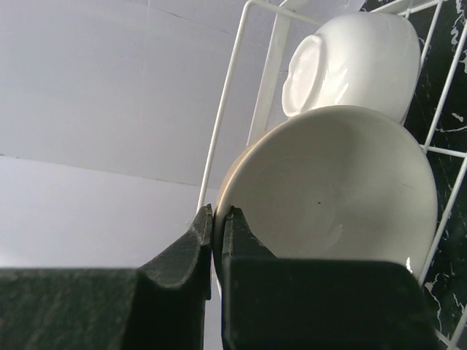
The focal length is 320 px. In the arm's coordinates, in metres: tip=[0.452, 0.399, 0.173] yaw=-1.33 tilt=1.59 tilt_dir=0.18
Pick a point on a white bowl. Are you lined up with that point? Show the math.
White bowl: pixel (329, 185)
Going straight down, the gripper lands at: (392, 241)
Error right in the image ≈ 0.011 m (as if seen from straight overhead; perspective puts the point's pixel left of the landing spot)
Error up in the image ≈ 0.023 m
Image right, in the arm's axes = (cos(yaw), sin(yaw)) = (cos(-1.33), sin(-1.33)) = (0.238, -0.971)
Image up, in the arm's axes = (-sin(yaw), cos(yaw)) = (0.971, 0.238)
Move = error right × image right + error up × image up = 0.011 × (0.238, -0.971) + 0.023 × (0.971, 0.238) = (0.025, -0.005) m
New position = tip + move = (0.452, 0.399) + (0.025, -0.005) = (0.477, 0.394) m
Length of the move = √(0.025² + (-0.005)²) = 0.025 m
Lined up (within 0.02 m)? 0.025 ≥ 0.02, so no
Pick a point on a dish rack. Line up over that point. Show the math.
Dish rack: pixel (284, 17)
Going straight down, the gripper lands at: (392, 241)
Error right in the image ≈ 0.032 m (as if seen from straight overhead; perspective puts the point's pixel left of the landing spot)
Error up in the image ≈ 0.191 m
Image right, in the arm's axes = (cos(yaw), sin(yaw)) = (cos(-1.33), sin(-1.33)) = (0.238, -0.971)
Image up, in the arm's axes = (-sin(yaw), cos(yaw)) = (0.971, 0.238)
Move = error right × image right + error up × image up = 0.032 × (0.238, -0.971) + 0.191 × (0.971, 0.238) = (0.193, 0.014) m
New position = tip + move = (0.452, 0.399) + (0.193, 0.014) = (0.645, 0.413) m
Length of the move = √(0.193² + 0.014²) = 0.194 m
Lined up to begin with (within 0.02 m)? 0.194 ≥ 0.02, so no
